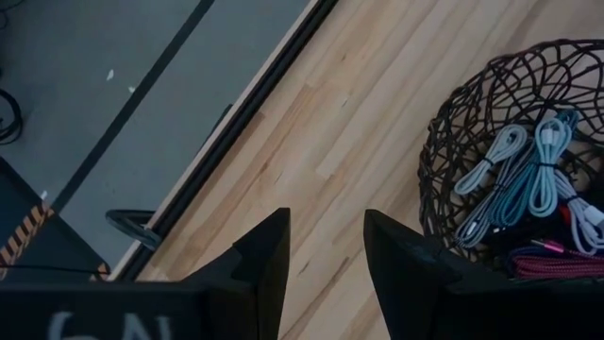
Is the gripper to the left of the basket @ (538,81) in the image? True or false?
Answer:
true
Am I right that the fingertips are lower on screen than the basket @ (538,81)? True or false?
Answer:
True.
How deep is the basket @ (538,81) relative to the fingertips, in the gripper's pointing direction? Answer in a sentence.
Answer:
The fingertips would come level with the basket @ (538,81) after a forward move of 323mm.
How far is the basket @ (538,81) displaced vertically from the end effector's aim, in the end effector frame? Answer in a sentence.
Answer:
On the wrist cam picture, the basket @ (538,81) is away from where the fingers aim, vertically, by 33mm up.
